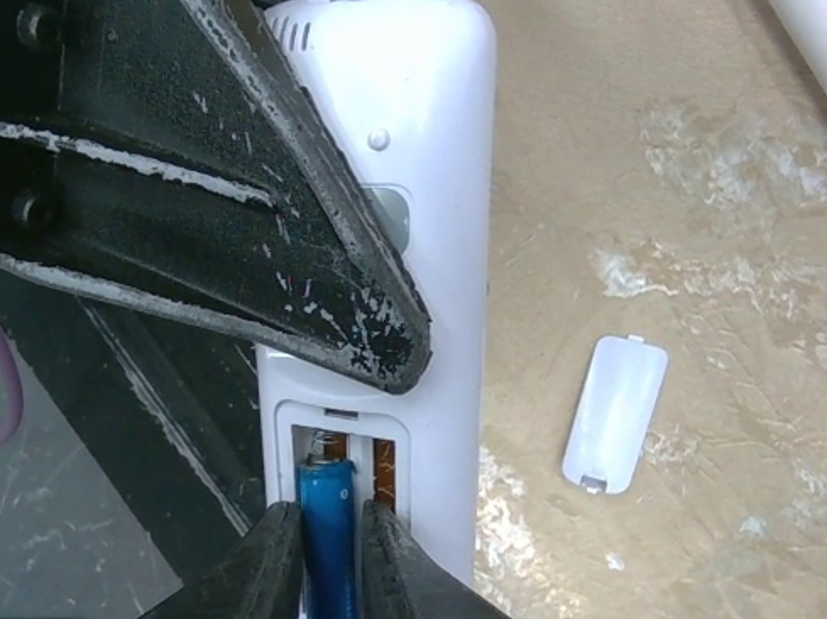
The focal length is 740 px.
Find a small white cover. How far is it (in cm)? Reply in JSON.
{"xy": [611, 421], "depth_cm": 28.9}
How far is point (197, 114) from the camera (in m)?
0.114
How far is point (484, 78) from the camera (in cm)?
11.5
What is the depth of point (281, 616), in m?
0.107
